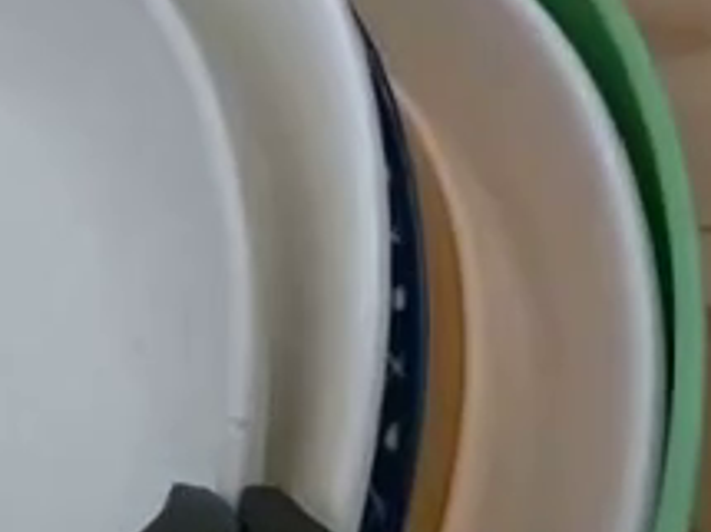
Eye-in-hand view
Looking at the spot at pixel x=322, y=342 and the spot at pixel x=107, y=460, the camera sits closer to the spot at pixel x=322, y=342.
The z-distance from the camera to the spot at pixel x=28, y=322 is 14.9 centimeters.
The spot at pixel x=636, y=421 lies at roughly 13.8 centimeters from the camera.
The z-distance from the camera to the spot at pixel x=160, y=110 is 13.4 centimeters.
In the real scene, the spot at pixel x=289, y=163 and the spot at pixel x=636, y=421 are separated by 5.4 centimeters, point to point.
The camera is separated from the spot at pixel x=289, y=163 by 11.9 centimeters.
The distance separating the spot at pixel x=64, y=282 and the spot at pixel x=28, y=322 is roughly 0.9 centimeters.
